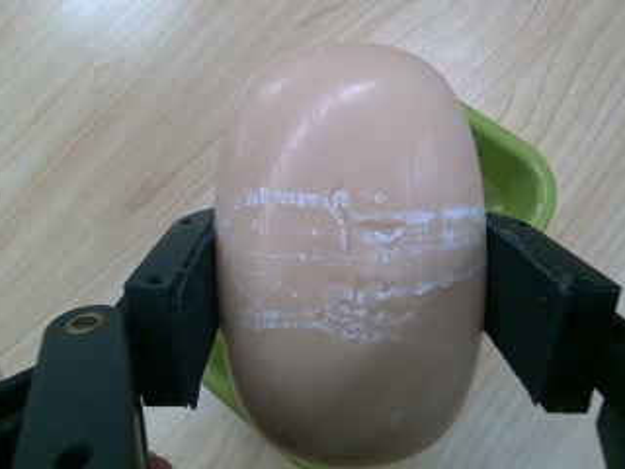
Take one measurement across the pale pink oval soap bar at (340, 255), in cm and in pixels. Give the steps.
Actual size ≈ 5.1 cm
Edges: (217, 260), (482, 250)
Size in pixels = √((482 - 217)² + (260 - 250)²) = 265 px
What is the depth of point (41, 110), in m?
0.203
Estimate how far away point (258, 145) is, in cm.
7.8
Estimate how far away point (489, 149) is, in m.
0.151
